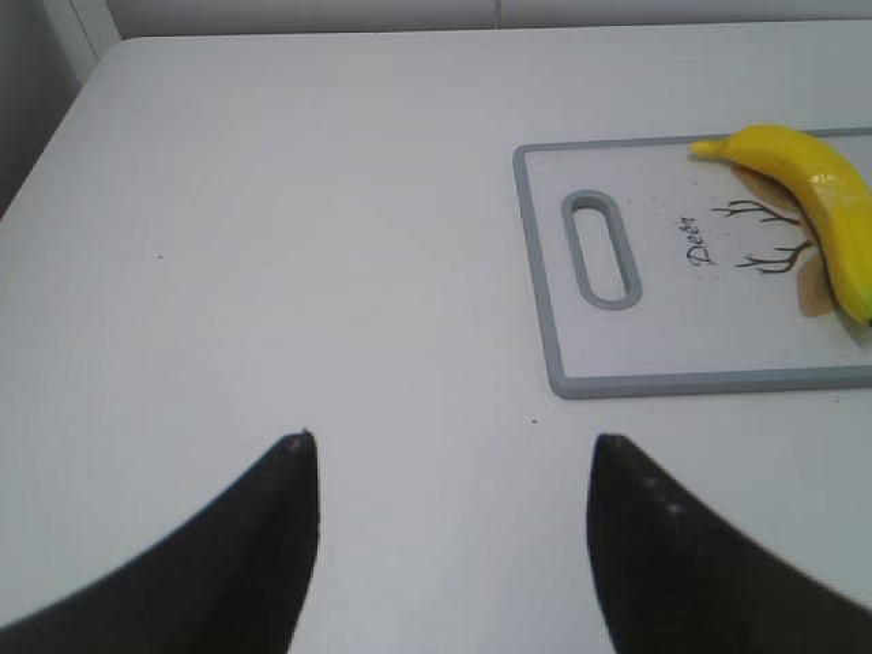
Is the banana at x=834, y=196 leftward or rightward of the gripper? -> right
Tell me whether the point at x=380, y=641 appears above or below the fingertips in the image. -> below
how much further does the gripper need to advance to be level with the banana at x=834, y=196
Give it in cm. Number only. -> 33
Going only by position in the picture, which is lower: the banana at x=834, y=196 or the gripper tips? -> the gripper tips
